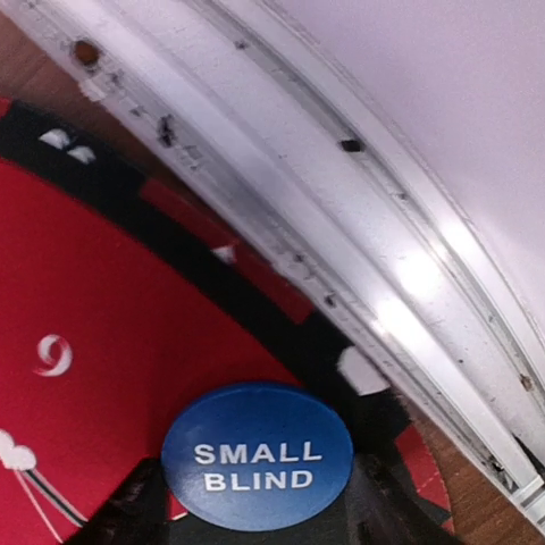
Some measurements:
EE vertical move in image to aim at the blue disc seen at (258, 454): up
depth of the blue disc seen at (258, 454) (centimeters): 8.4
